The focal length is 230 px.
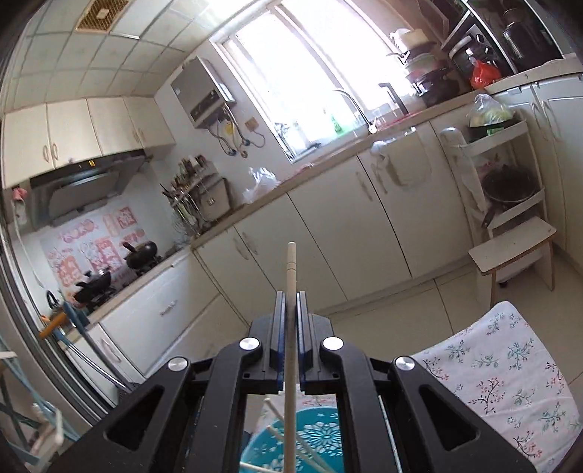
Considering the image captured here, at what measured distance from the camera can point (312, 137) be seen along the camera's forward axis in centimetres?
149.8

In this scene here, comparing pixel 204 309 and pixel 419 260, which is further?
pixel 204 309

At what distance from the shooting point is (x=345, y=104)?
1339 millimetres

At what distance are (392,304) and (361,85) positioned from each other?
1386 millimetres

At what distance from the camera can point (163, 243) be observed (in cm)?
178.3

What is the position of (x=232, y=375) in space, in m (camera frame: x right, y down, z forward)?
(-0.018, 0.043, 0.061)

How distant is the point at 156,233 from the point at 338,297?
62.05 inches

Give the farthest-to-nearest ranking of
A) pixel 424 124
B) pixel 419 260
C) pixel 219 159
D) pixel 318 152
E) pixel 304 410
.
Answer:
pixel 219 159 > pixel 318 152 > pixel 419 260 > pixel 424 124 > pixel 304 410

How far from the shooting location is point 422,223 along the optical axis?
92.9cm

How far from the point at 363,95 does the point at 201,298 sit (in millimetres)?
1685

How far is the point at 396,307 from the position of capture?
3.408ft

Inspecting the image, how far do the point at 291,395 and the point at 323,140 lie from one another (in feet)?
5.225

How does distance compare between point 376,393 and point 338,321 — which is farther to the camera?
point 338,321

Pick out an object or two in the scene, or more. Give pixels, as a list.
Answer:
- teal basket (329, 451)
- wooden chopstick (291, 277)

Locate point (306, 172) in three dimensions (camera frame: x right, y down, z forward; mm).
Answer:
(68, -292, 1019)

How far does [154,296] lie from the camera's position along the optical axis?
3.395 ft

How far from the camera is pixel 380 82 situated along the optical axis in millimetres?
1179

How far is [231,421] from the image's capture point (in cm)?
4.4
